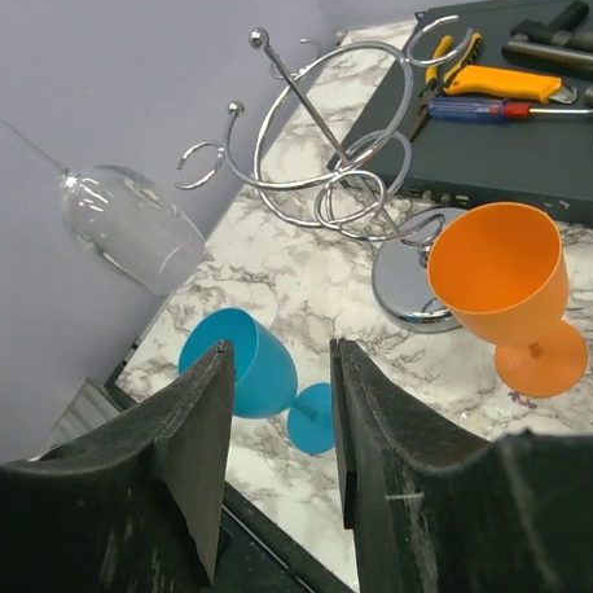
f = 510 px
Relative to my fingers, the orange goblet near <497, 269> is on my right.
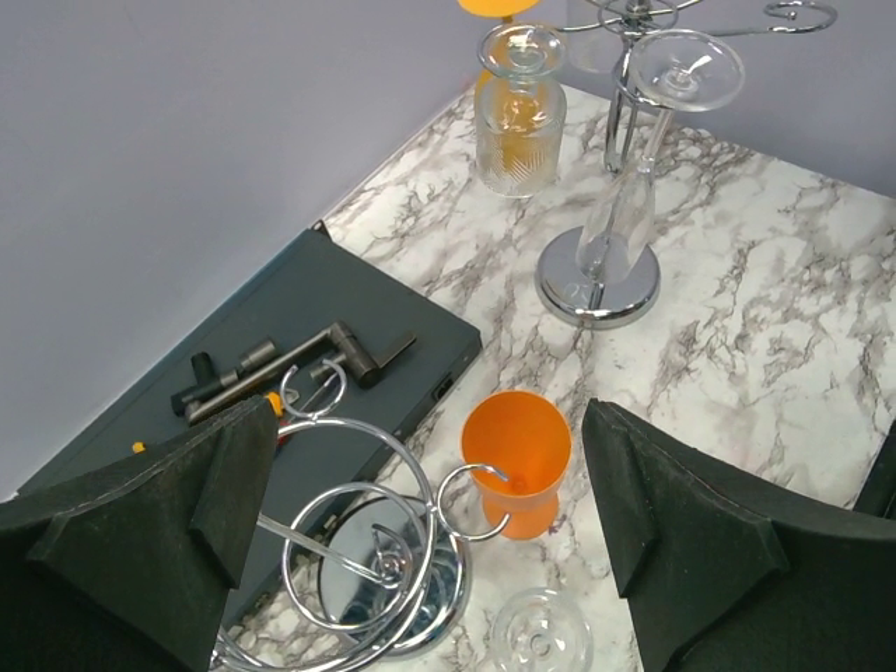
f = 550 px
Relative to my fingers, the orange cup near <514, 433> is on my right.
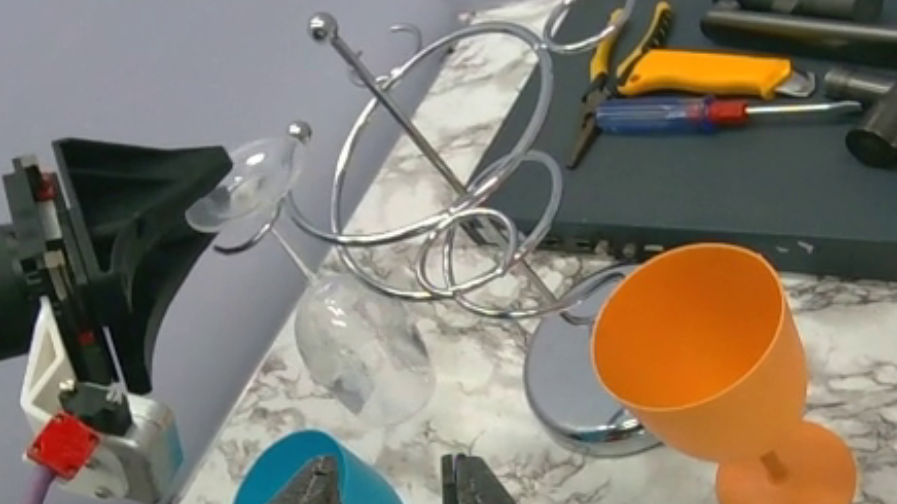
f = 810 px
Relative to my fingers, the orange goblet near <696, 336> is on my right.
